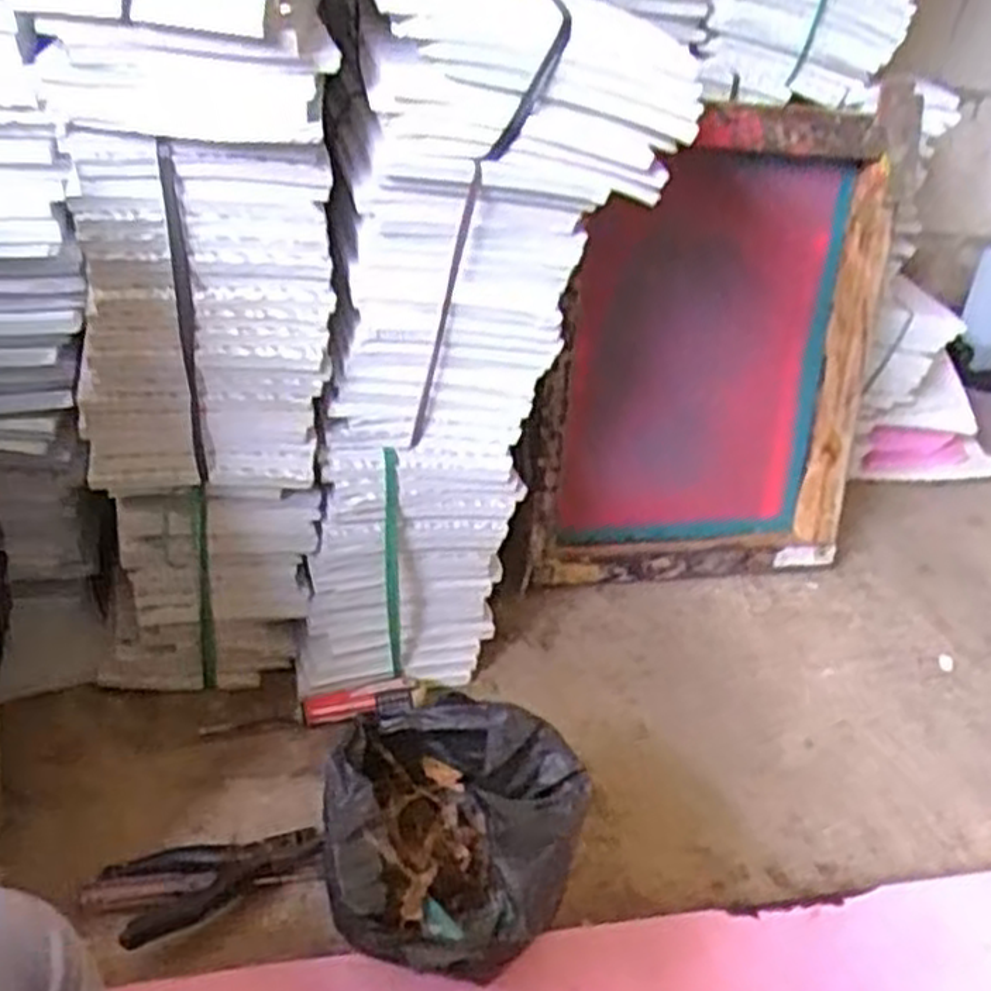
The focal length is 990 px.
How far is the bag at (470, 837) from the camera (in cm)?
66.0
